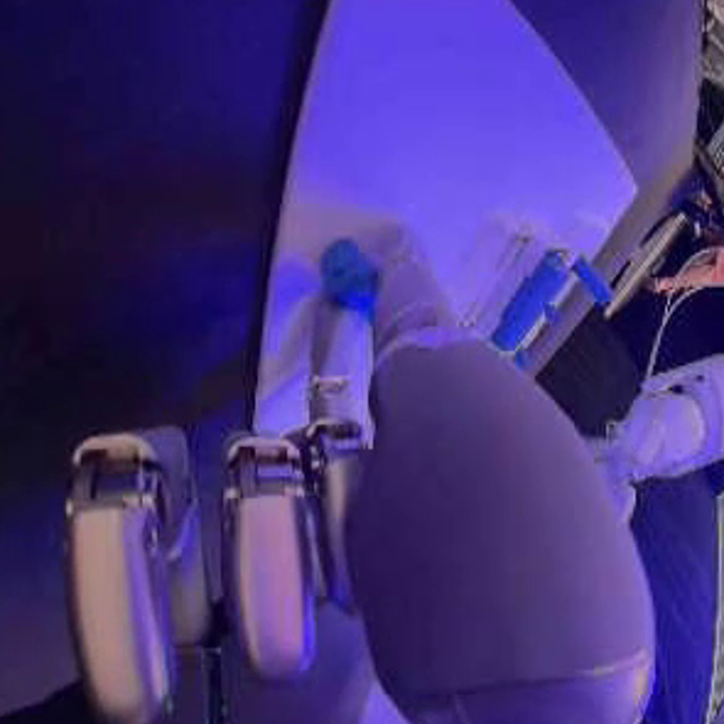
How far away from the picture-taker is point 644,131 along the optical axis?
188 millimetres

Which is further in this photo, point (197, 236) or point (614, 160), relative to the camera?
point (614, 160)

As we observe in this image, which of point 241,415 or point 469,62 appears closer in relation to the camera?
point 469,62

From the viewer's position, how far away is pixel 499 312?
195mm

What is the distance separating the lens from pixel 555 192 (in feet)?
0.558

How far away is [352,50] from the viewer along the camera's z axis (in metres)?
0.067

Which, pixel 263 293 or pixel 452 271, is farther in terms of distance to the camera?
pixel 452 271

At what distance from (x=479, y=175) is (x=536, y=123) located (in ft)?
0.117

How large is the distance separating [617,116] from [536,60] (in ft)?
0.383

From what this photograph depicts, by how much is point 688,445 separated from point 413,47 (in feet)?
1.484

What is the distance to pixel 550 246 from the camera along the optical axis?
17.2cm

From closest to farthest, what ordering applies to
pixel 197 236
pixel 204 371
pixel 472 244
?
pixel 197 236, pixel 204 371, pixel 472 244

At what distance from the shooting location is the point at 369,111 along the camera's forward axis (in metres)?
0.081

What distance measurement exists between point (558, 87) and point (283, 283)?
0.132m

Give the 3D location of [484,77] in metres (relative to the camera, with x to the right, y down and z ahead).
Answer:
(0.039, -0.077, 0.091)

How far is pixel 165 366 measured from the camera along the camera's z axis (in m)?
0.099

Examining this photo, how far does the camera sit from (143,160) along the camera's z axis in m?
0.059

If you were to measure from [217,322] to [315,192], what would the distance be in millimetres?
45

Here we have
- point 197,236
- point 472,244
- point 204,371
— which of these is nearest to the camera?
point 197,236

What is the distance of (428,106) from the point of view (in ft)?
0.294

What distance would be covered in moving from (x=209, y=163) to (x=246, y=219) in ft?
0.060

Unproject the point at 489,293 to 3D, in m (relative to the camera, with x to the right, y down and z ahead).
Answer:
(0.071, -0.032, 0.176)

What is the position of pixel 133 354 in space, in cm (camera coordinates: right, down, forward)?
(-7.0, -0.3, 8.8)
